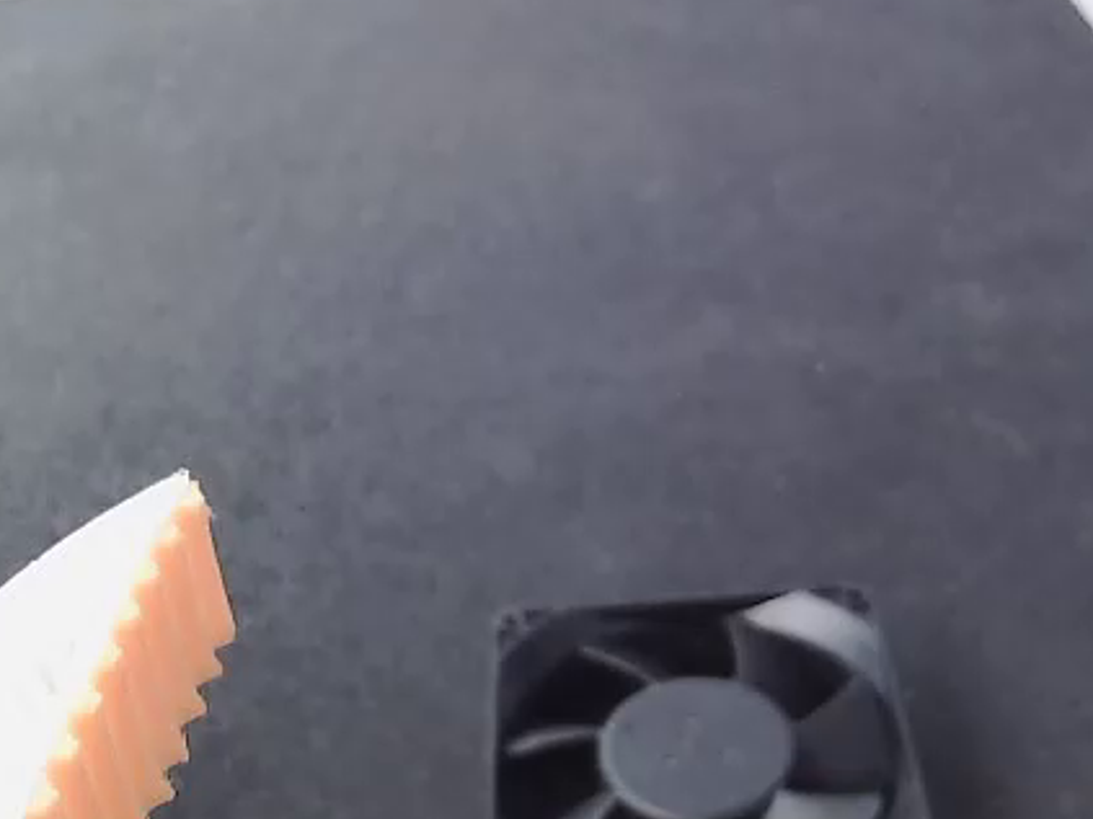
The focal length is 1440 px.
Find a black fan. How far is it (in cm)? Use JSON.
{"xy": [704, 745], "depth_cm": 29.8}
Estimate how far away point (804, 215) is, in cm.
57.5
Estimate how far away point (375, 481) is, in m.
0.43
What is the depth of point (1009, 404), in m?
0.46
